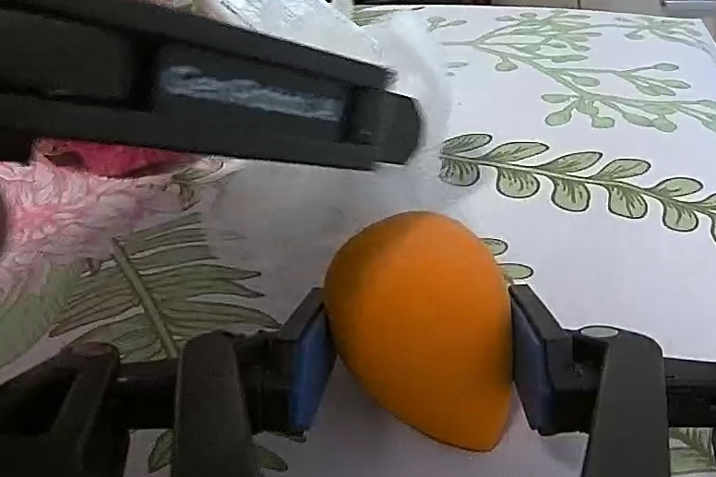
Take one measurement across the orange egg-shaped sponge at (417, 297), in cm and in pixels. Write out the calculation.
Physical size ≈ 4.3 cm
Opposite edges: (417, 212), (417, 430)
Size in pixels = 430 - 212 = 218 px
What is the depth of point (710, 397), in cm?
8.4
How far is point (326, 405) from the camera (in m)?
0.154
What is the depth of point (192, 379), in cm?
8.2
